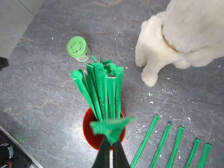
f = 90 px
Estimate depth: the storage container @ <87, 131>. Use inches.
Approximately 8.3 inches
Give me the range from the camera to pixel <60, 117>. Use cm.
Approximately 33.3 centimeters
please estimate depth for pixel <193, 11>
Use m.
Approximately 0.127 meters
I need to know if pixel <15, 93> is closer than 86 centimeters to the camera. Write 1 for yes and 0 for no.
1
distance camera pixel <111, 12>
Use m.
Approximately 0.369 meters
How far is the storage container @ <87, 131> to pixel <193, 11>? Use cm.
Approximately 26.6 centimeters
